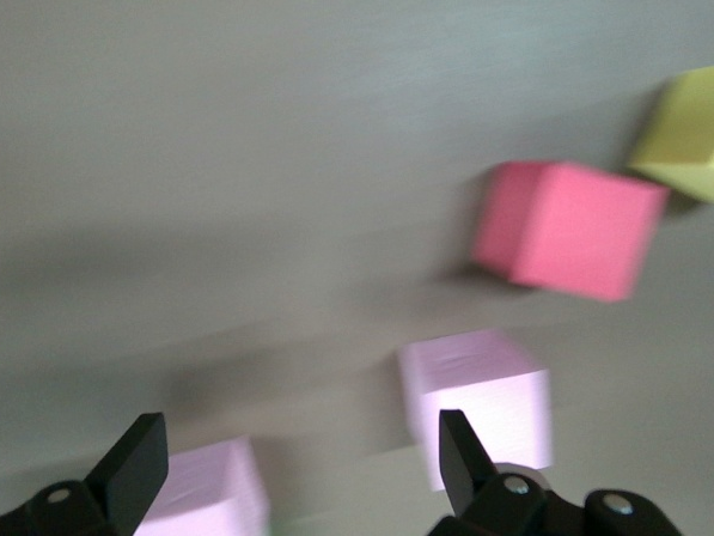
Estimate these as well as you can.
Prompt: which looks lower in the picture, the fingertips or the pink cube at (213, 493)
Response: The pink cube at (213, 493)

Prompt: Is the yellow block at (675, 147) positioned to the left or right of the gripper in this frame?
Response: Right

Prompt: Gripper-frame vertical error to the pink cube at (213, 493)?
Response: 3.3 inches down

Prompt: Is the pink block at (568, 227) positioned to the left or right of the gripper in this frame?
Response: Right

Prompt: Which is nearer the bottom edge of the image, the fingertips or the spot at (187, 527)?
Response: The spot at (187, 527)

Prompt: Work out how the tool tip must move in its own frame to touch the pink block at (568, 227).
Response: 5.1 inches to the right, then 2.5 inches up, then 3.0 inches forward

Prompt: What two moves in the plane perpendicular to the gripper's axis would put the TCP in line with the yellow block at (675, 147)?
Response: 8.1 inches to the right, then 4.2 inches up

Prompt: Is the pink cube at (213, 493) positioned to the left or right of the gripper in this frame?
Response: Left

